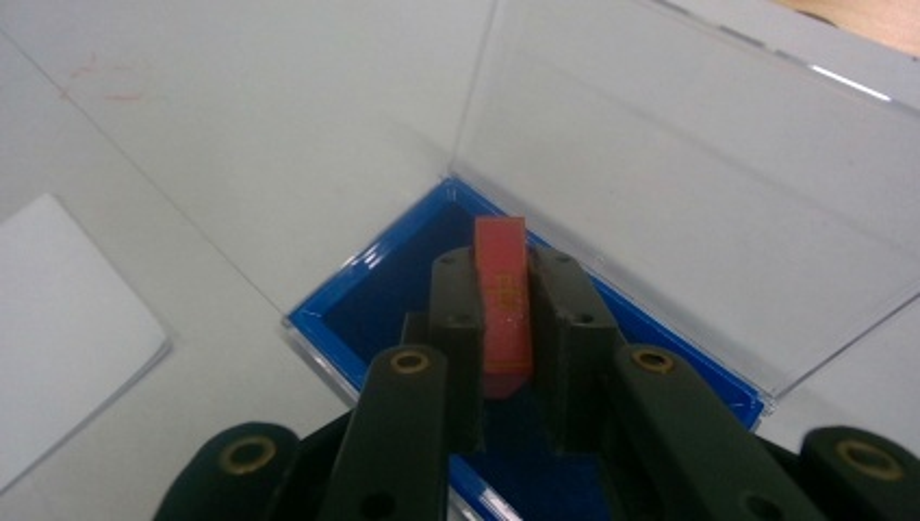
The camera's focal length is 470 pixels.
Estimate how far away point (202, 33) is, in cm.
26.6
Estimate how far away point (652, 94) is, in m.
0.23
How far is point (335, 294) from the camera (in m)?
0.17
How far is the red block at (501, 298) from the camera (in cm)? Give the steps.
Actual span ≈ 4.0 cm
Endpoints: (500, 217), (504, 395)
Apparent span = √((504 - 500)² + (395 - 217)²) = 178 px
Depth = focal length · actual span / apparent span = 470 · 4.0 / 178 = 10.6 cm
